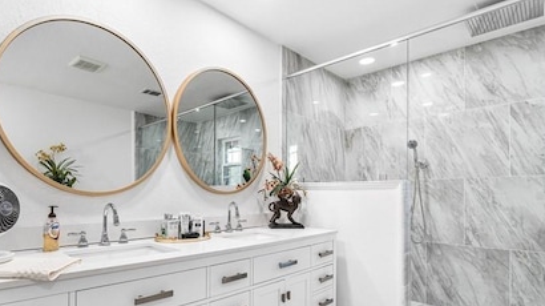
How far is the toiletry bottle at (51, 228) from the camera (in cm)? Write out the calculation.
Opposite edges: (51, 205), (51, 251)
Physical size ≈ 21.5 cm
Size in pixels = 251 - 205 = 46 px
Focal length ≈ 320 px
Distance = focal length * physical size / size in pixels = 320 * 21.5 / 46 = 149.6 cm
